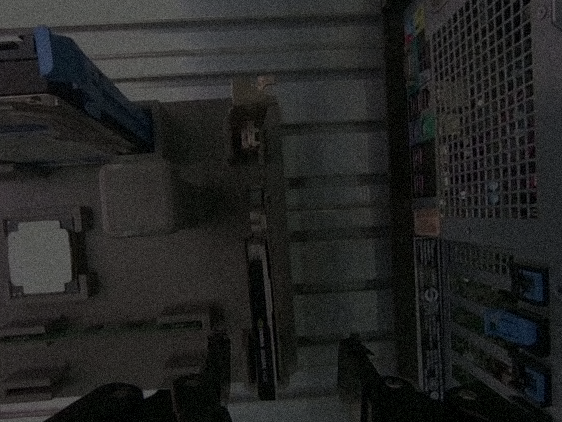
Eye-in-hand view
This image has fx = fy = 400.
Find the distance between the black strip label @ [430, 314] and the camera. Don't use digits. Twenty-nine centimetres
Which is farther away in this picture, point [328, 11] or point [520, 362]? Point [328, 11]
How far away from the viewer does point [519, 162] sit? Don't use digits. Seventeen centimetres
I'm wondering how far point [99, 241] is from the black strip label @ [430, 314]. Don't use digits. Twenty-four centimetres
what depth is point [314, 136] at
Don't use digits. Thirty centimetres
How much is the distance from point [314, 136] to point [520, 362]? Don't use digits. Nineteen centimetres
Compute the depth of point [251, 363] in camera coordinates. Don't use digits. Twenty-five centimetres
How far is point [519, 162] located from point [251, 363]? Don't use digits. Nineteen centimetres
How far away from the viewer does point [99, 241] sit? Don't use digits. Twenty-eight centimetres
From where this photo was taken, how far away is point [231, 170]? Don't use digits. Twenty-nine centimetres
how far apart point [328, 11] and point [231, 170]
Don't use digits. Fourteen centimetres
